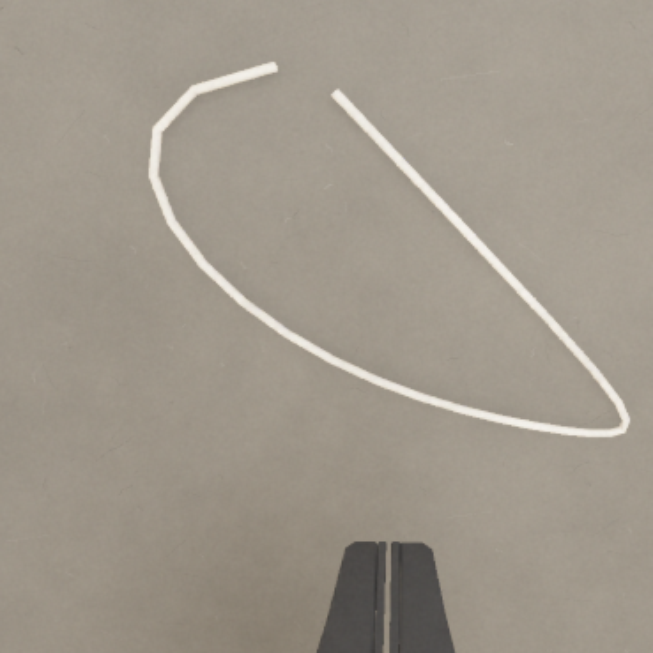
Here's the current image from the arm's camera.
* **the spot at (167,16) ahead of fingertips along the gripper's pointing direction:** 13.5 centimetres.
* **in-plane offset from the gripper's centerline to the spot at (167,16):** Left by 6.6 centimetres, up by 6.9 centimetres.
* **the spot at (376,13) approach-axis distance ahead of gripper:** 13.7 centimetres.
